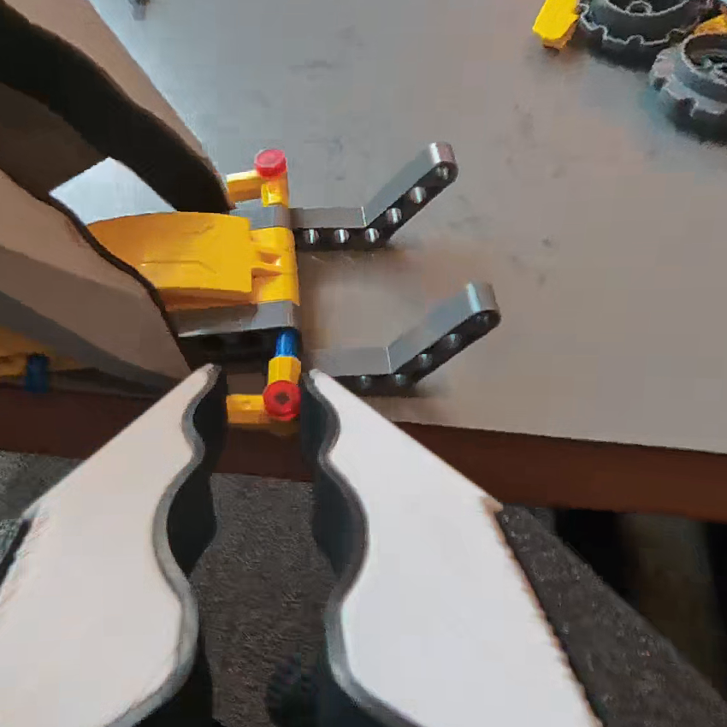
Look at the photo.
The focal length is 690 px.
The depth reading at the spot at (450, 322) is 14.7 centimetres.
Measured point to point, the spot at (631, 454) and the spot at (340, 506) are 9.1 centimetres apart.
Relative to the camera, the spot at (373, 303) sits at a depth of 18.0 centimetres.
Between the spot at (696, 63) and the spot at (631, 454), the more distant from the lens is the spot at (696, 63).
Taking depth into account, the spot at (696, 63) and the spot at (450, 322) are 15.3 centimetres apart.
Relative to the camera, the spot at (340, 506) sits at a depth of 10.0 centimetres.
